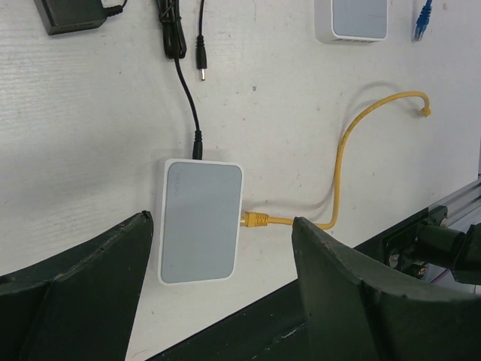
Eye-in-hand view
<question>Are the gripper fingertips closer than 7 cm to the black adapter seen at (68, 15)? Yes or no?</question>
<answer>no</answer>
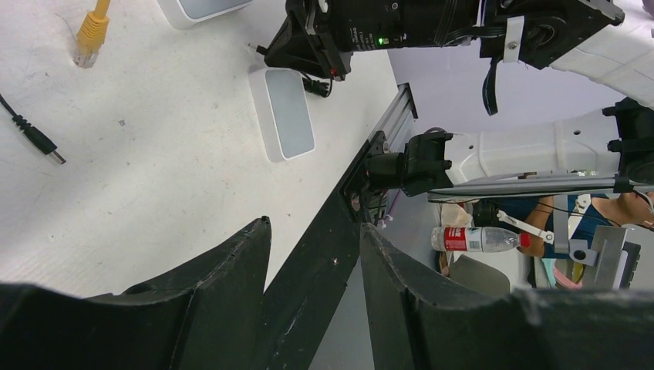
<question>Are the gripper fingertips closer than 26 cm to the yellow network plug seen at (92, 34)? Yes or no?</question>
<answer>yes</answer>
